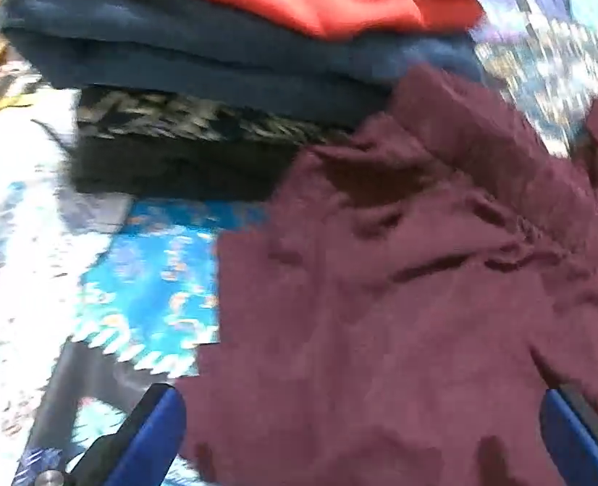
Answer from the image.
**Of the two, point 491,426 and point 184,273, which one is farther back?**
point 184,273

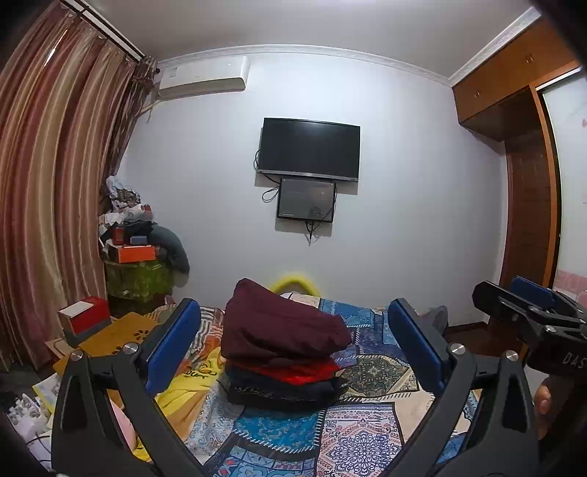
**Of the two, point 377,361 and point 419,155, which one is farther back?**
point 419,155

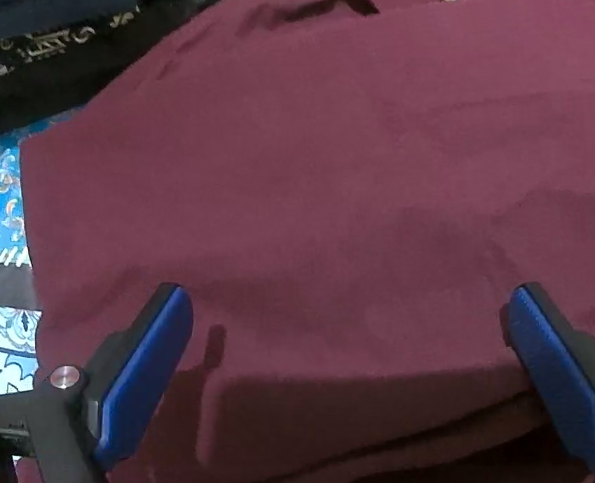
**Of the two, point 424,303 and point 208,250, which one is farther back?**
point 208,250

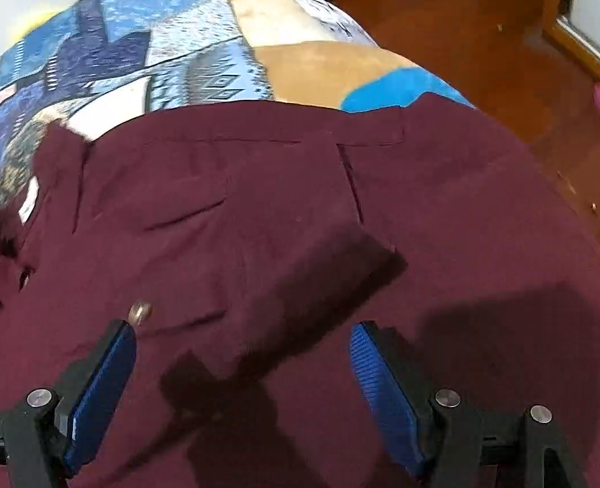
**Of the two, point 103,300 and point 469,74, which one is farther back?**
point 469,74

